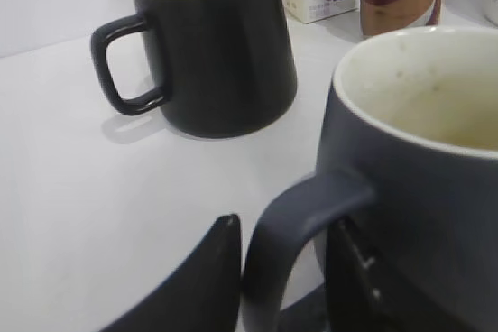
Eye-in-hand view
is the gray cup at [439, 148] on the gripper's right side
Yes.
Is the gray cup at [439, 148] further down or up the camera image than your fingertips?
Up.
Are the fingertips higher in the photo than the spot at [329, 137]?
No.
